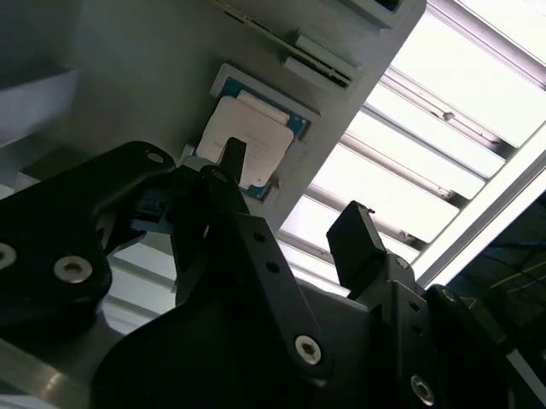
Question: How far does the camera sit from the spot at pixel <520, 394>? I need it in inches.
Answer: It's about 3.2 in away.

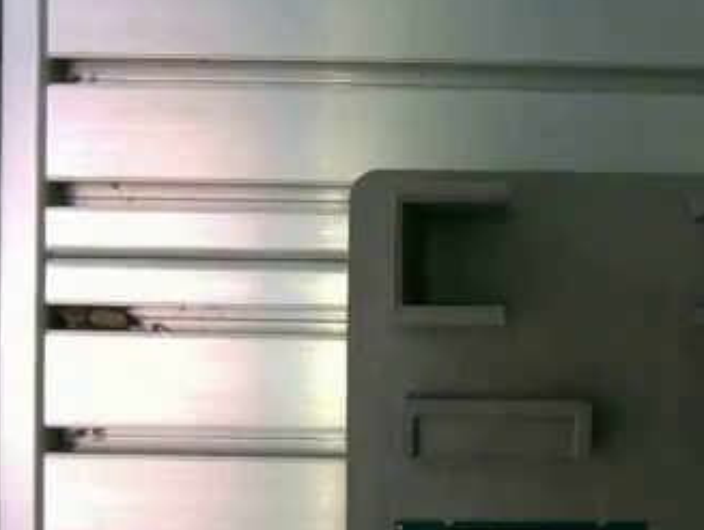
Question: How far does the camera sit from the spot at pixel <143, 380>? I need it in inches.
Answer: It's about 11.3 in away.

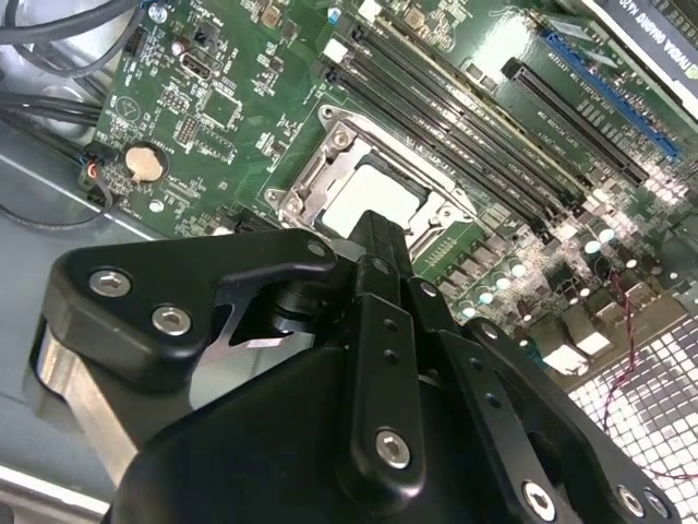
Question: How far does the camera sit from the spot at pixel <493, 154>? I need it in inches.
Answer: It's about 8.7 in away.

